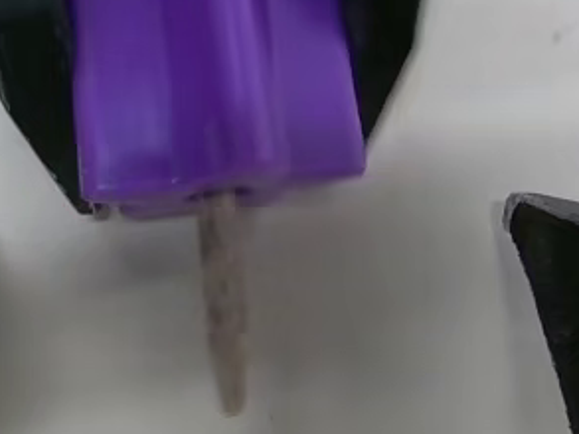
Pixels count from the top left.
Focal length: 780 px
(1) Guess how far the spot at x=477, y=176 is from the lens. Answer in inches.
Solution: 4.3
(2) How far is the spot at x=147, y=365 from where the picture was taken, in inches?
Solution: 4.0
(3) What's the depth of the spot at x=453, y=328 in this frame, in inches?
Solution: 4.2
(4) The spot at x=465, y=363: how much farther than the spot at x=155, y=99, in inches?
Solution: 1.0
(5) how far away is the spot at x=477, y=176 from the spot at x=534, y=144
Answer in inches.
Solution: 0.4
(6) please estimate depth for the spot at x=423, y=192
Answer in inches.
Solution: 4.3
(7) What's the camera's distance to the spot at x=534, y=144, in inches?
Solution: 4.4
